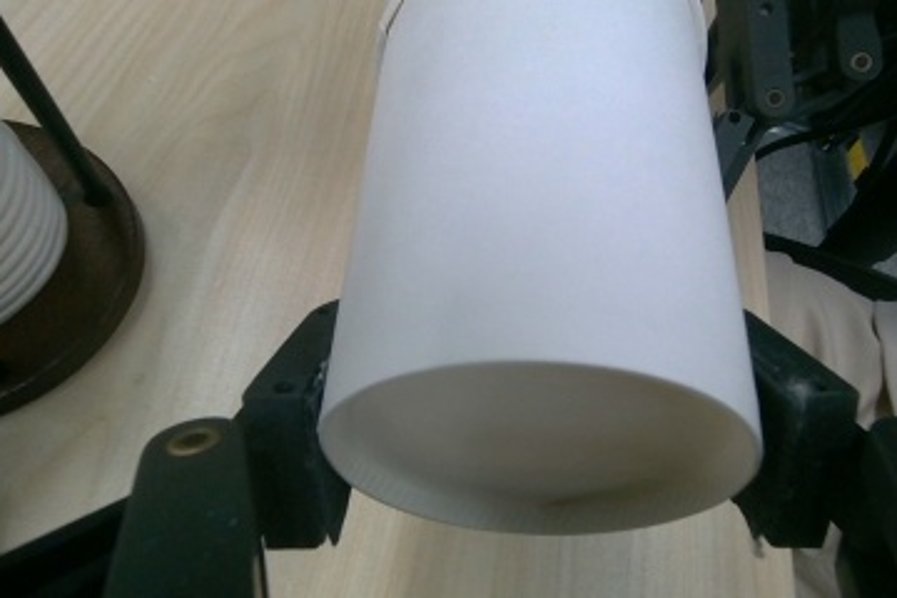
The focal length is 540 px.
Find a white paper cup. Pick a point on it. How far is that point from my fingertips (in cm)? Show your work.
Where the fingertips would meet: pixel (519, 335), depth ~ 11.4 cm
White paper cup: pixel (591, 322), depth ~ 5.8 cm
Forward = object depth - fingertip depth = 5.8 - 11.4 = -5.6 cm
Right of the fingertips ~ 0.3 cm
Down from the fingertips ~ -0.5 cm
Distance = sqrt(forward**2 + right**2 + down**2) = sqrt((-5.6)**2 + 0.3**2 + (-0.5)**2) = 5.6 cm
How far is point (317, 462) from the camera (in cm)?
7.4
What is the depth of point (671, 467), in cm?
8.0
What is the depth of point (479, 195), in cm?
6.5
